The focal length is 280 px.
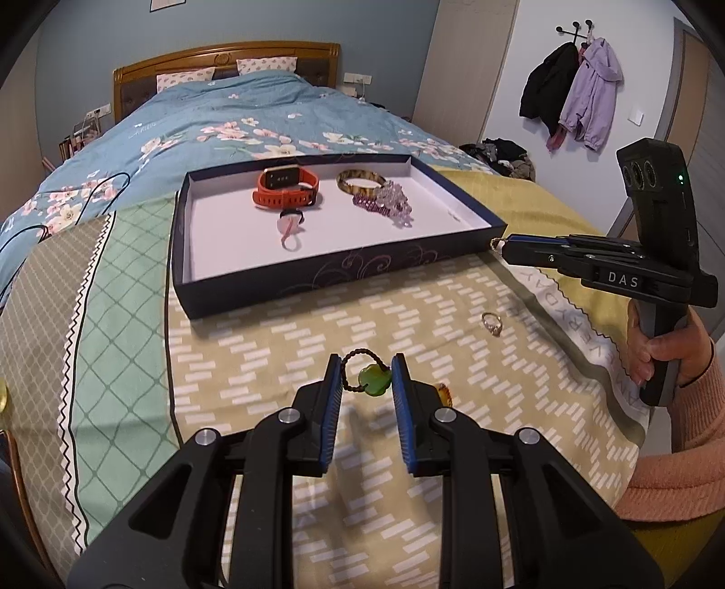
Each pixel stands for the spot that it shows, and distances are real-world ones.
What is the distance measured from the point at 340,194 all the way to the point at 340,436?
0.830ft

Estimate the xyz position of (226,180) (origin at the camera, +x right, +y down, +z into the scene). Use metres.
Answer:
(-0.156, -0.125, 0.268)

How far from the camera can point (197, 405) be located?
0.121m

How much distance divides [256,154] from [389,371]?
53.6 centimetres

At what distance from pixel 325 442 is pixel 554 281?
29.4 cm

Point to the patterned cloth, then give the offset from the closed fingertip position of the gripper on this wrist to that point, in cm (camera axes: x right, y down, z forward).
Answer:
[271,344], offset (-5.6, -0.4, 2.8)

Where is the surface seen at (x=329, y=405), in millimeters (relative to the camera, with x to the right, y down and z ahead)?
(-12, 39, 89)

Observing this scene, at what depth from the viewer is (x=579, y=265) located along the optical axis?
13.6 centimetres

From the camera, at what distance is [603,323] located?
224 millimetres

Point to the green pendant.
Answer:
(374, 383)

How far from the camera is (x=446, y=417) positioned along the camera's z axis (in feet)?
0.252

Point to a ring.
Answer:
(491,323)

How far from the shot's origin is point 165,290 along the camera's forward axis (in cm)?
16.8

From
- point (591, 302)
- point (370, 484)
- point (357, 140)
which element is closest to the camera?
point (370, 484)

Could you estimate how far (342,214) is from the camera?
0.885ft

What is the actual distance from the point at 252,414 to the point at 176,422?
0.143 ft

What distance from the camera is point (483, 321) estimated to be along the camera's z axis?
0.201m

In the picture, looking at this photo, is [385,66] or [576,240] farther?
[385,66]

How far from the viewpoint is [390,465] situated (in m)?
0.120

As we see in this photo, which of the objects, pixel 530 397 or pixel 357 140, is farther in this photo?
pixel 357 140
